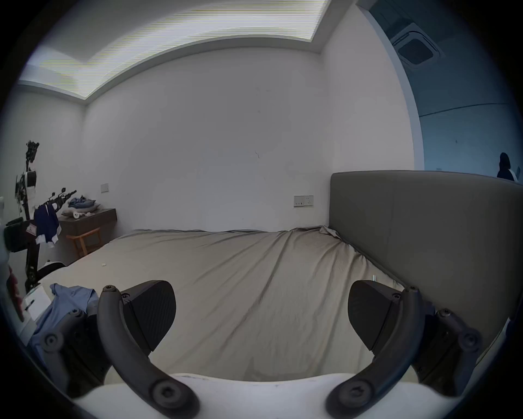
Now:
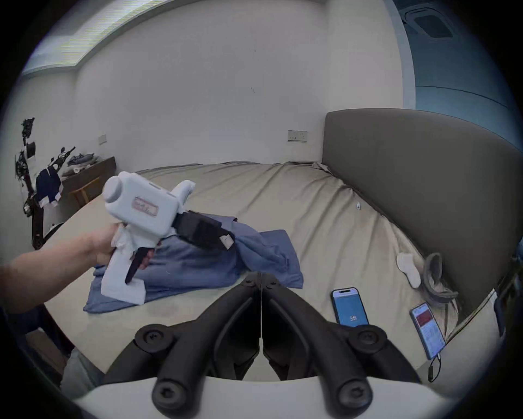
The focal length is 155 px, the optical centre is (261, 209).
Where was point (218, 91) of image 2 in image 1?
[222, 155]
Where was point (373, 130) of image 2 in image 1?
[385, 196]
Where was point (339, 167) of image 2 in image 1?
[348, 232]
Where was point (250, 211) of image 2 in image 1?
[265, 302]
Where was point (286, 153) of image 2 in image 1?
[293, 219]
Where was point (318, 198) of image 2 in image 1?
[334, 276]
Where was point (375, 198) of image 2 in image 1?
[390, 266]
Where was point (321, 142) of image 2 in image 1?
[327, 204]
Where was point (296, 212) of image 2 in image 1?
[313, 300]
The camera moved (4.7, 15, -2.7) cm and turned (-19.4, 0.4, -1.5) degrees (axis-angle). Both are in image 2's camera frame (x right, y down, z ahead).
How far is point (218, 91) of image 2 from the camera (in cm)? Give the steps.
In image 1: (222, 155)
Lens distortion: too large to triangulate
Estimated depth ≈ 102.6 cm
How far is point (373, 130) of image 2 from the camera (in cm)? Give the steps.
In image 1: (385, 196)
Lens distortion: too large to triangulate
Estimated depth ≈ 58.8 cm
